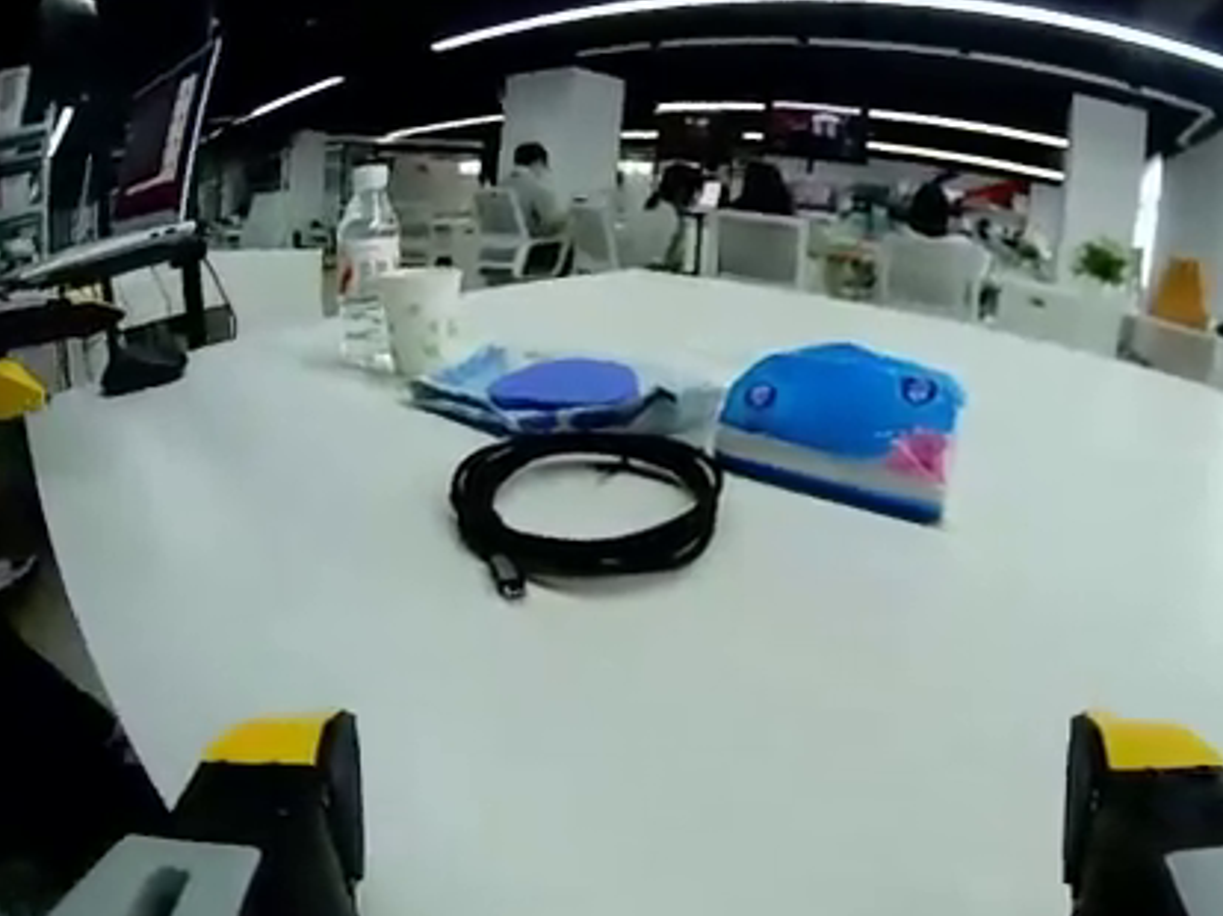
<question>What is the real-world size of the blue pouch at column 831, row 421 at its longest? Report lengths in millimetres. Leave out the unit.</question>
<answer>128</answer>
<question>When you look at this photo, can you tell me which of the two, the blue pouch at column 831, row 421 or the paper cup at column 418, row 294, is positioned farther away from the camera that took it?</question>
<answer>paper cup</answer>
